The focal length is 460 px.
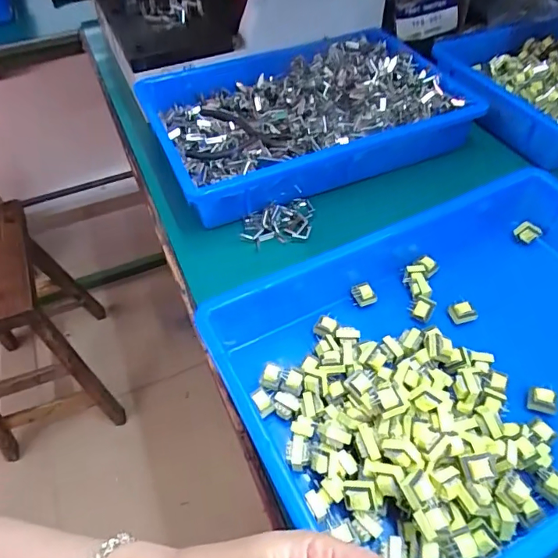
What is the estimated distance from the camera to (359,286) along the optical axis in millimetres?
423

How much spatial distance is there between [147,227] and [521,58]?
3.533 ft

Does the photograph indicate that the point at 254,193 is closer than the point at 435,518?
No

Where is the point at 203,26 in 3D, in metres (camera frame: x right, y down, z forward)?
(-0.111, -0.372, 0.669)

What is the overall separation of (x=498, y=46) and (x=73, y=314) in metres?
1.184

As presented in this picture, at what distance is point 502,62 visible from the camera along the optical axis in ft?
2.069

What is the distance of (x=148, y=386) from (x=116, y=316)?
26.5cm

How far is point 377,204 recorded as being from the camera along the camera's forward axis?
589 millimetres

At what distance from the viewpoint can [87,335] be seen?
4.313ft

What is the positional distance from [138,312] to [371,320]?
1031 millimetres

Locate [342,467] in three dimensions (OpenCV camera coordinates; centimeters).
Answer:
(4.4, 12.9, 31.8)

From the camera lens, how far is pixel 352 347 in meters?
0.382

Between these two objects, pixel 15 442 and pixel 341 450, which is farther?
pixel 15 442

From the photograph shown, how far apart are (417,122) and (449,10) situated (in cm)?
21.6

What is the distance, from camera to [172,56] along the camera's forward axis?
0.572m

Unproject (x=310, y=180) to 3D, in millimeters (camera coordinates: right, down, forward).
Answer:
(34, -108, 503)

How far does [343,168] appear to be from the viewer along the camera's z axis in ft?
1.668

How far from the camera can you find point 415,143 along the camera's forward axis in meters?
0.522

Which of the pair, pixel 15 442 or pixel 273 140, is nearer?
pixel 273 140

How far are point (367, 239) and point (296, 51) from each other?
361mm

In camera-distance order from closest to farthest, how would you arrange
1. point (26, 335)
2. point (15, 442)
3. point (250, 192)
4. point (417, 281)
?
1. point (417, 281)
2. point (250, 192)
3. point (15, 442)
4. point (26, 335)

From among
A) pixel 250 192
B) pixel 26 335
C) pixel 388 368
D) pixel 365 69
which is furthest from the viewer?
pixel 26 335

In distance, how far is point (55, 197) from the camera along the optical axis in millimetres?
1584
